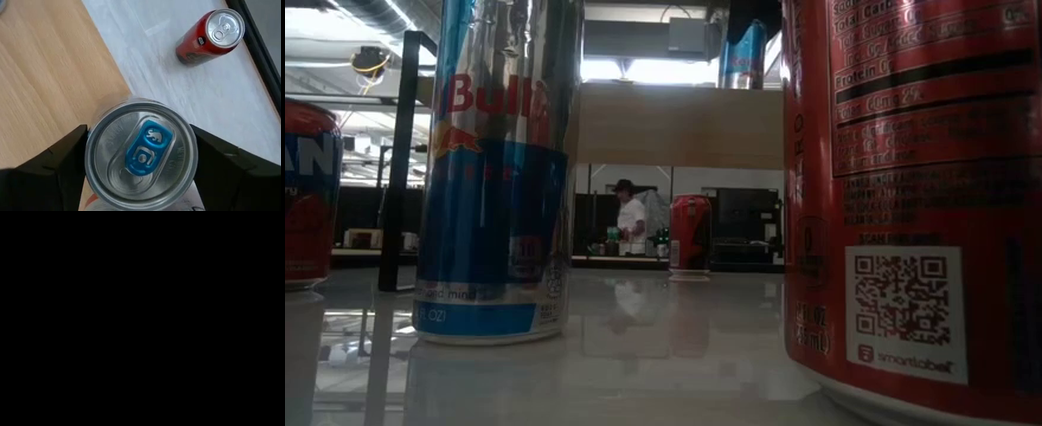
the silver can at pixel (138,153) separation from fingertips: 1.0 inches
